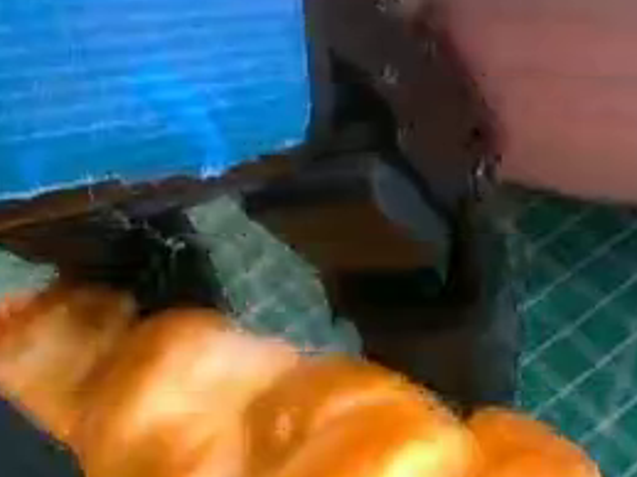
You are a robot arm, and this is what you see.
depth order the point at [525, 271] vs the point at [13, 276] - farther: The point at [13, 276]
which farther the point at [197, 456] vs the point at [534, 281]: The point at [534, 281]
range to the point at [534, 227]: 7.9 in
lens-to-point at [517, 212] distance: 8.0 in
